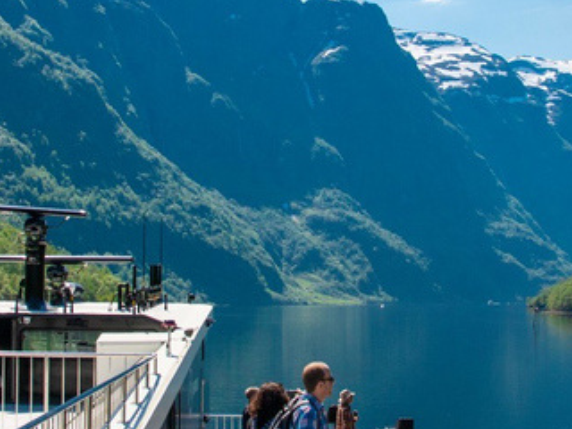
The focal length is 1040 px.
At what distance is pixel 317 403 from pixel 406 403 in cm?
5772

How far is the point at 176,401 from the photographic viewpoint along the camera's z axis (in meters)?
14.0

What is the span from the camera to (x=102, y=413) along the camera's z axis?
955cm

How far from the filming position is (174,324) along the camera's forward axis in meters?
15.8

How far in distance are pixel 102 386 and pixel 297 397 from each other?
1.70 m

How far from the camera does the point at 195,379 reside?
55.6 feet

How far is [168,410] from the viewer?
1283cm

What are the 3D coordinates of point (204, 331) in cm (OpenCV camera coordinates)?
(-145, 209, 1834)

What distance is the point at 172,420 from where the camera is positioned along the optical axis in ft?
45.8

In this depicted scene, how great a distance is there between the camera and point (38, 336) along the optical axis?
16089 millimetres

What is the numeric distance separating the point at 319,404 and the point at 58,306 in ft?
36.1

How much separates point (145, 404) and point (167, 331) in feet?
14.4

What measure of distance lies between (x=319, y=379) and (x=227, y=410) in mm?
50717

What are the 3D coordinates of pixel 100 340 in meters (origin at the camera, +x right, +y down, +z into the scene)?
(-2.60, 1.79, 14.40)

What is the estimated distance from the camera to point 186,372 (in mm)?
14694

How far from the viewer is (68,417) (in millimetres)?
7806

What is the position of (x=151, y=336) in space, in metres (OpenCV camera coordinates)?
(-1.94, 1.77, 14.77)
